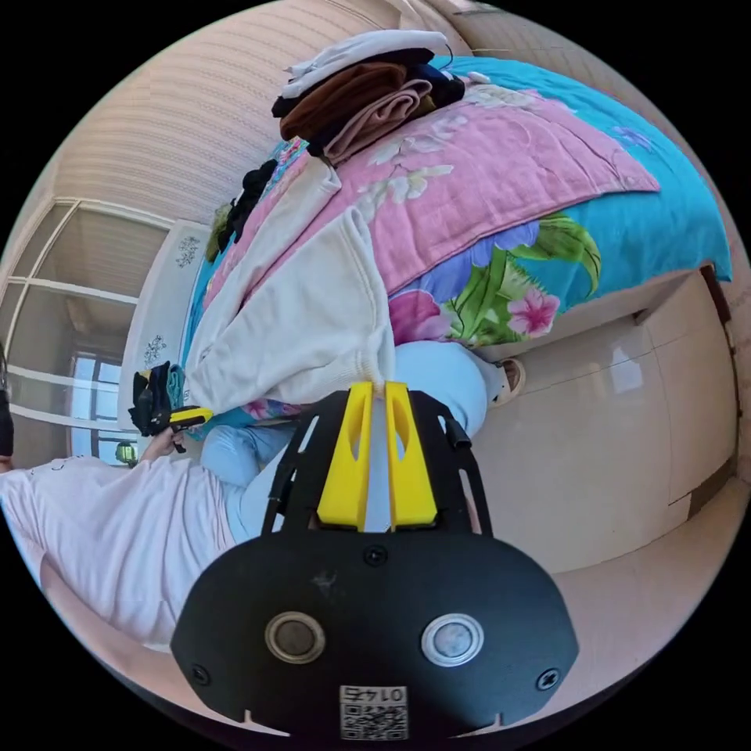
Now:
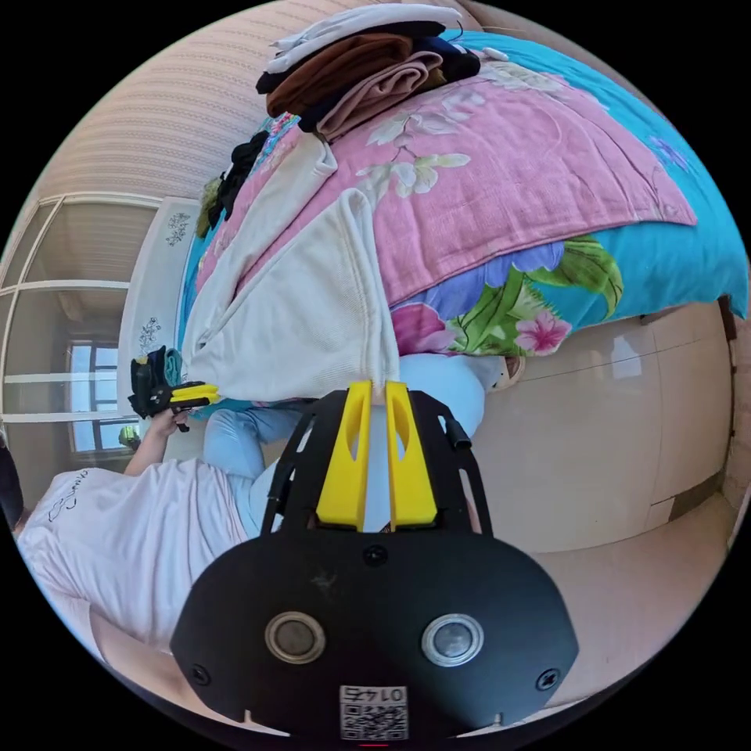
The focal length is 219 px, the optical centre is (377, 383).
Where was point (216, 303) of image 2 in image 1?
[222, 317]
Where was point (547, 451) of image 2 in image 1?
[554, 462]
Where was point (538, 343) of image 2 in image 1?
[531, 323]
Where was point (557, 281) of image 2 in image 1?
[537, 255]
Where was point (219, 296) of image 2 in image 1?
[225, 310]
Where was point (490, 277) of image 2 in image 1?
[476, 258]
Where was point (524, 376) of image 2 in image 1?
[525, 388]
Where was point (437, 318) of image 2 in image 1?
[432, 302]
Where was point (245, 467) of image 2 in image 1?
[241, 477]
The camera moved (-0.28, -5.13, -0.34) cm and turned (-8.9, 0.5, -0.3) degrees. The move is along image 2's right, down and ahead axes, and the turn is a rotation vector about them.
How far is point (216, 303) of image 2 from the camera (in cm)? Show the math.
Same point in image 1: (222, 317)
Lens distortion: too large to triangulate
Depth by eye ~ 51.2 cm
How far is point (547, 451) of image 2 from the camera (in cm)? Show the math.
Same point in image 1: (554, 462)
Lens distortion: too large to triangulate
Depth by eye ~ 50.1 cm
